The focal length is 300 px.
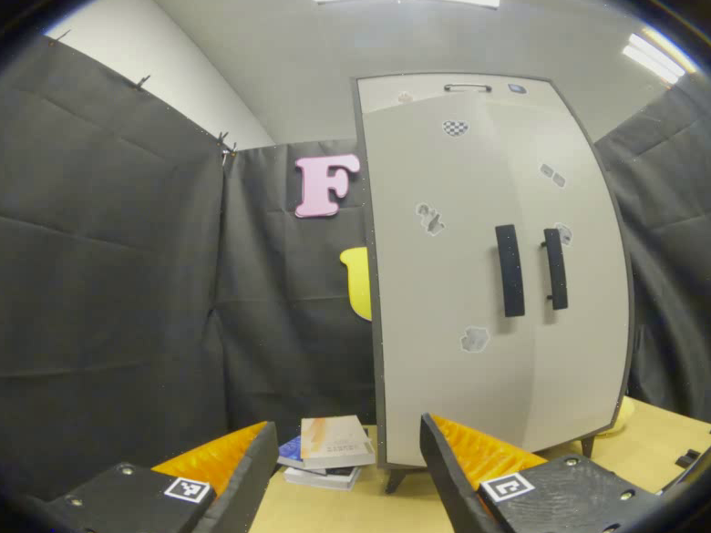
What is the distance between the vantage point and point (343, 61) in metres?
2.03

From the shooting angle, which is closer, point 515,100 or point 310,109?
point 515,100

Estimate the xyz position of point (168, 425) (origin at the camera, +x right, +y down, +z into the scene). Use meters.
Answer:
(-0.634, 0.618, 0.700)

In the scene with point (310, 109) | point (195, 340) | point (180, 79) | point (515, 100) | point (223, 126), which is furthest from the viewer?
point (310, 109)

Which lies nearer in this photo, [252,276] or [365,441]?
[365,441]

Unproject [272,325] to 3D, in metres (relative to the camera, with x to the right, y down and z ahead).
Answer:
(-0.333, 0.269, 1.109)

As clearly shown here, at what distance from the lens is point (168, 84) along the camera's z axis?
4.102 feet

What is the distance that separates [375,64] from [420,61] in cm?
42.5

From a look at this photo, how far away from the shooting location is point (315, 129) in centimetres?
305.2

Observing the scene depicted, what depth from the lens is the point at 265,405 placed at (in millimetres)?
1042

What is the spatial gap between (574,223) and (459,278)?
0.893 feet

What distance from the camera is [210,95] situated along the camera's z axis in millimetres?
1760

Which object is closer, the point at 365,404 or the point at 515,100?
the point at 515,100

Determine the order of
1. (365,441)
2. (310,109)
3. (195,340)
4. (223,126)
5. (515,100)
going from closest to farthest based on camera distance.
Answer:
(515,100)
(365,441)
(195,340)
(223,126)
(310,109)

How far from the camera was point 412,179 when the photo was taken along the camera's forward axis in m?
0.51

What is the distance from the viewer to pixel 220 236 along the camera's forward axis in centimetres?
119.0

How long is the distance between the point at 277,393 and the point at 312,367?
7.75 inches

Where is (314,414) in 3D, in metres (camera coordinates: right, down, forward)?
(-0.164, 0.689, 1.050)

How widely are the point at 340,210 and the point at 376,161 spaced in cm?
67.8

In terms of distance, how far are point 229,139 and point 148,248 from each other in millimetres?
905

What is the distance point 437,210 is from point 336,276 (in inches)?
28.80

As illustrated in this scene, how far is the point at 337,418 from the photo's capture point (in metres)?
0.88

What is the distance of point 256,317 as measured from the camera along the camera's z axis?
3.646ft
